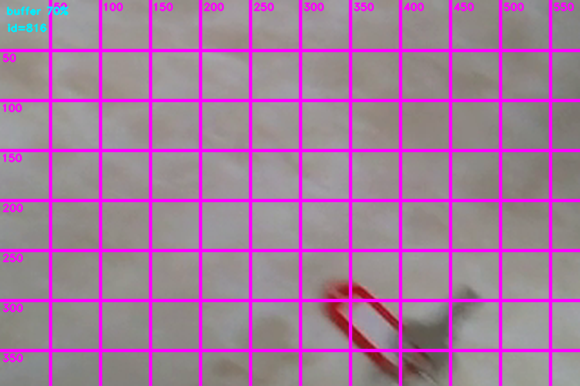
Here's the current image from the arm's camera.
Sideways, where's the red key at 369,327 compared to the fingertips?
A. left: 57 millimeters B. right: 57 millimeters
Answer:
B
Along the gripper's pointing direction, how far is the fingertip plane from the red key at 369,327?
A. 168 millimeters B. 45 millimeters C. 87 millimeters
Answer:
A
